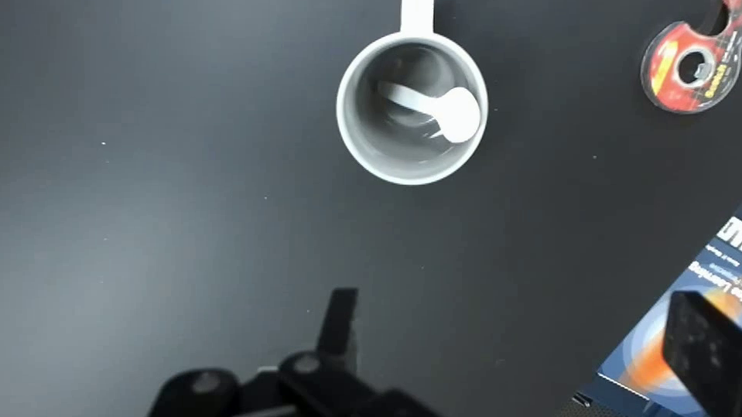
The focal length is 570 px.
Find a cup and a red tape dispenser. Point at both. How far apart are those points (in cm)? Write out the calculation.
Cup: at (397, 145), depth ≈ 39.6 cm
Red tape dispenser: at (682, 94), depth ≈ 41.8 cm
Difference in the image plane ≈ 21.4 cm
Depth difference = 41.8 − 39.6 = 2.2 cm
Distance = √(difference in the image plane² + depth difference²) = √(21.4² + 2.2²) = 21.5 cm
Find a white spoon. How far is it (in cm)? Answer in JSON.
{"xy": [453, 107], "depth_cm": 33.3}
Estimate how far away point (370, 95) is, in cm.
42.1
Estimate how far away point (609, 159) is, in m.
0.455
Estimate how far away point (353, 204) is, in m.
0.476
